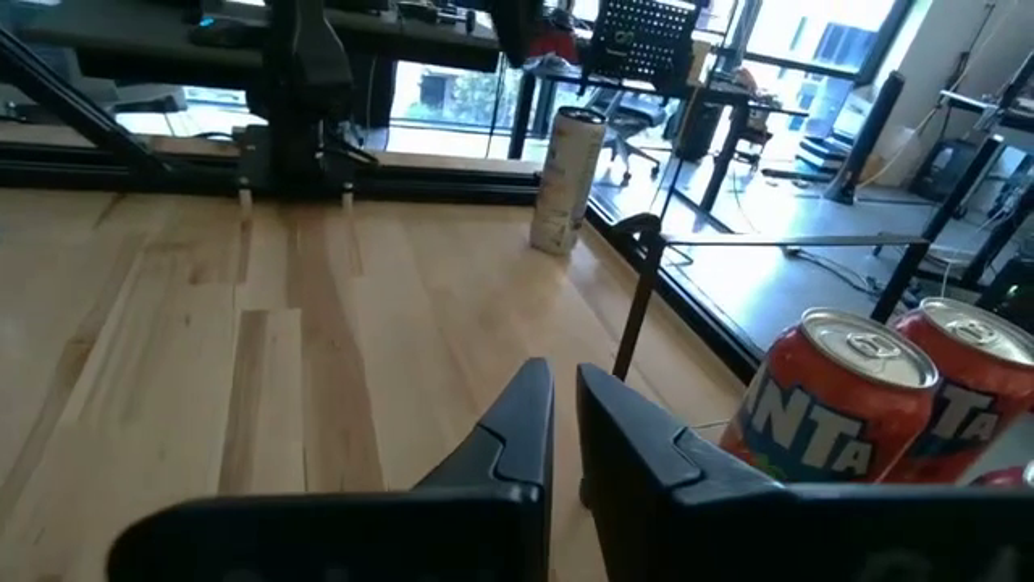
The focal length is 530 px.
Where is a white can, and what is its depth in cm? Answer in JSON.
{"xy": [579, 123], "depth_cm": 53.7}
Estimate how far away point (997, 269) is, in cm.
293.6
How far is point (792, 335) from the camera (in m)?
0.229
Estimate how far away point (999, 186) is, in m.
3.681
